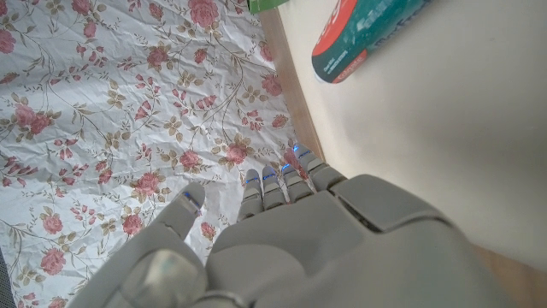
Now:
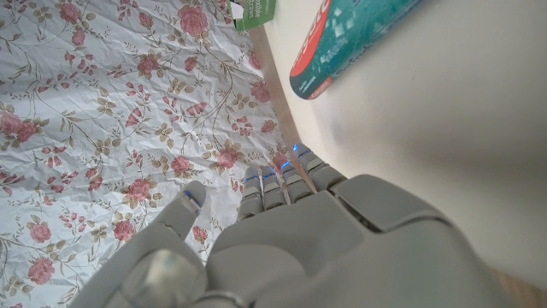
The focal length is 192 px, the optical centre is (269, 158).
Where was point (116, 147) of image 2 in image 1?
[126, 140]
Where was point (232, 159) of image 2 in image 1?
[241, 154]
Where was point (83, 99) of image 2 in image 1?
[94, 92]
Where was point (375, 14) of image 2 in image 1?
out of view
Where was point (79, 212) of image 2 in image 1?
[89, 205]
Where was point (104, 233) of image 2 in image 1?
[114, 227]
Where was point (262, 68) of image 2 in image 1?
[274, 60]
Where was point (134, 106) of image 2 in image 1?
[144, 99]
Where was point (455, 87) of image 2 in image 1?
out of view
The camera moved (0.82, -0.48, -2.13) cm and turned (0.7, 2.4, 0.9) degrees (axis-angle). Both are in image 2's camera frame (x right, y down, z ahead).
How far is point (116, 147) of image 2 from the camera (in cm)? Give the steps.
In image 1: (126, 140)
Lens distortion: small
Without the rotation = (126, 140) rotated by (-0.7, -2.4, -0.9) degrees = (113, 144)
Disparity in x = 113 - 116 = -3 px, too small to triangulate
Depth ≈ 52.3 cm
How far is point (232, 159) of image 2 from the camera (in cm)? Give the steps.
In image 1: (241, 154)
Lens distortion: small
Without the rotation = (241, 154) rotated by (-0.7, -2.4, -0.9) degrees = (233, 157)
Disparity in y = 157 - 159 = -2 px, too small to triangulate
Depth ≈ 54.1 cm
